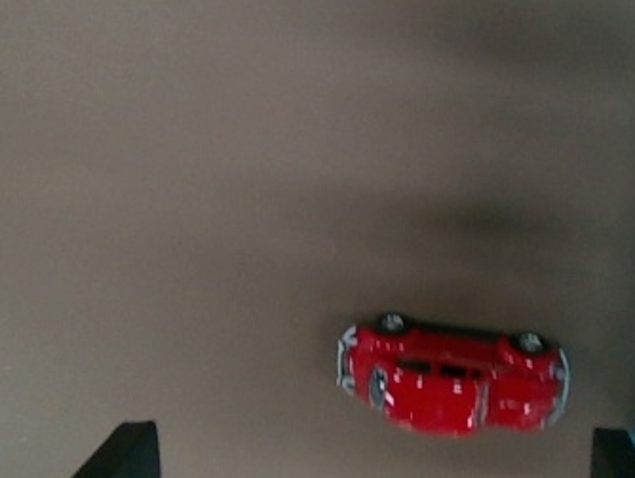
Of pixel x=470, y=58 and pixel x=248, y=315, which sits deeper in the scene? pixel x=248, y=315
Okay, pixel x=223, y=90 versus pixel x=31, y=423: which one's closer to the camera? pixel x=223, y=90
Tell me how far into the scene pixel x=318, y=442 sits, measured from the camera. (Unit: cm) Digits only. 42.8
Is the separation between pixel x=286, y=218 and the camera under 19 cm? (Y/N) N
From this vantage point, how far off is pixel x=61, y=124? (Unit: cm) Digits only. 37.8
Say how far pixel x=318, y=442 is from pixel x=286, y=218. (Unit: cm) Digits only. 13.8
